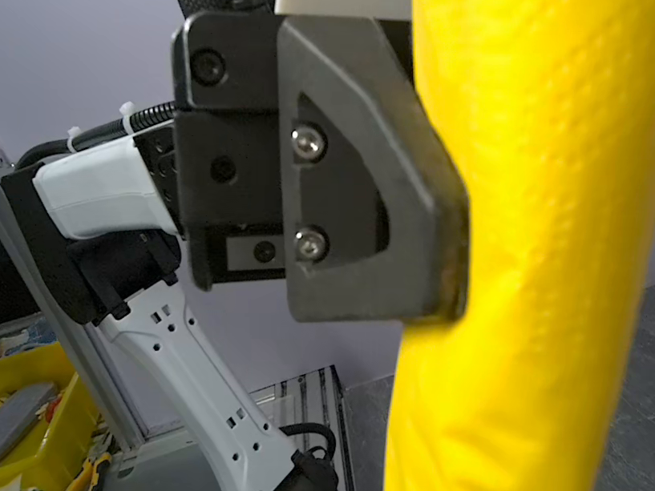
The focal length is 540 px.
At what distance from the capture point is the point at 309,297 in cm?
12.0

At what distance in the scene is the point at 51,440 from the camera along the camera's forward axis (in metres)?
0.788

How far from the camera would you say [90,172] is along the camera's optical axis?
378 mm

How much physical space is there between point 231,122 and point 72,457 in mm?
810

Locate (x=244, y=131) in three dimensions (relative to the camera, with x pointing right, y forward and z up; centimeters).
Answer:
(-1.9, 13.4, 2.6)

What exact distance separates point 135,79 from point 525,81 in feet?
2.278

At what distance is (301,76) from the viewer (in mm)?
108

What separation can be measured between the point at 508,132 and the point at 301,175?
0.070m

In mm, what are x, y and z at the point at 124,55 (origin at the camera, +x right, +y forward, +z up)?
(-227, 667, 206)

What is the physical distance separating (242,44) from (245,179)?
30 mm

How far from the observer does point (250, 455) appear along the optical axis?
1.562 ft

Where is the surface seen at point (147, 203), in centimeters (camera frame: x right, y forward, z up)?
(-10.5, 34.9, 2.4)

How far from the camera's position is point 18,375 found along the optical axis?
3.335 feet

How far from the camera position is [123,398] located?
823 mm

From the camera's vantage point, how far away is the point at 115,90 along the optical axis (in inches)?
26.87

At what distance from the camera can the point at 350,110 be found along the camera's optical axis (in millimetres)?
90

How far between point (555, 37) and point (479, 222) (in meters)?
0.019
